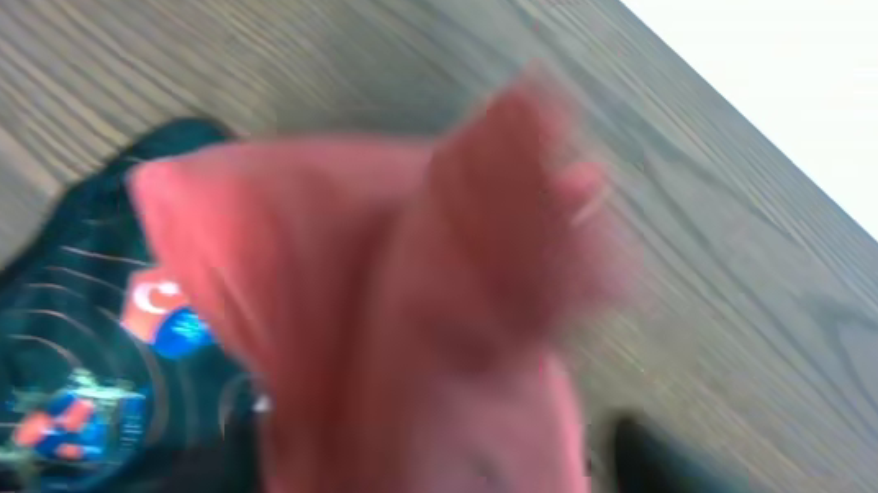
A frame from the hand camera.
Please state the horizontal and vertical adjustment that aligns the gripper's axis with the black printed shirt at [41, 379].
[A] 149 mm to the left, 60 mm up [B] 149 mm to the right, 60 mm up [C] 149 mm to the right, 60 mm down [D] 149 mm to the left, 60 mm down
D
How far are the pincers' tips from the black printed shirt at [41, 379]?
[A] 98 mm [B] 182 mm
B
